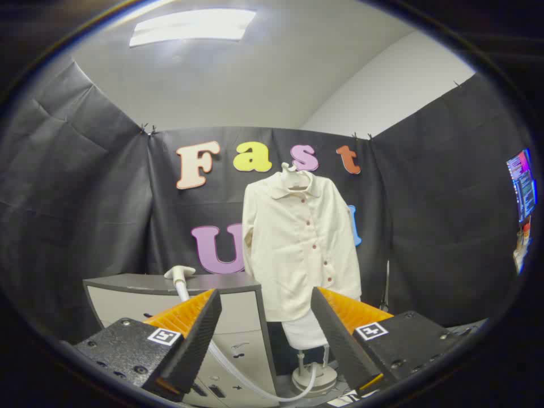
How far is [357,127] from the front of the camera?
152.9 centimetres

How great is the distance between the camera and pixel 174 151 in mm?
988

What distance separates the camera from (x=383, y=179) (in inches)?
49.43

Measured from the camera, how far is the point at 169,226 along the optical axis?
0.855 m

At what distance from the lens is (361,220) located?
3.913 ft

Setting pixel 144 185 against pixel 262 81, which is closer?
pixel 144 185

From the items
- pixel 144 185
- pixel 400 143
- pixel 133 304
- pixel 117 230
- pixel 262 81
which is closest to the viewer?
pixel 133 304

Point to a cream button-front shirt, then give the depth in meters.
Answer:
(299, 250), 0.605 meters

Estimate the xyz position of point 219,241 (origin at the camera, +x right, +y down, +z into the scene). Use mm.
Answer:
(-273, 222, 913)

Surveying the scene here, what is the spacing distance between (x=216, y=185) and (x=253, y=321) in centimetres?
81.6

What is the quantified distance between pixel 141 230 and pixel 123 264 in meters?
0.221

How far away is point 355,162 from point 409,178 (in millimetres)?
466

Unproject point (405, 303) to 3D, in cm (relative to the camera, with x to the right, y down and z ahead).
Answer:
(94.6, 77.6, 85.4)

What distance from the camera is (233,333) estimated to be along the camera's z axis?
0.336 metres

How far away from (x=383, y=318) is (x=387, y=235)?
53.49 inches

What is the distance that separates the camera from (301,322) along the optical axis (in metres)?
0.497

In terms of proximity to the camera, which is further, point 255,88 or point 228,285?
point 255,88

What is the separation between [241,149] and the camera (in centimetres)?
110.8

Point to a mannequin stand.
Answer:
(321,380)
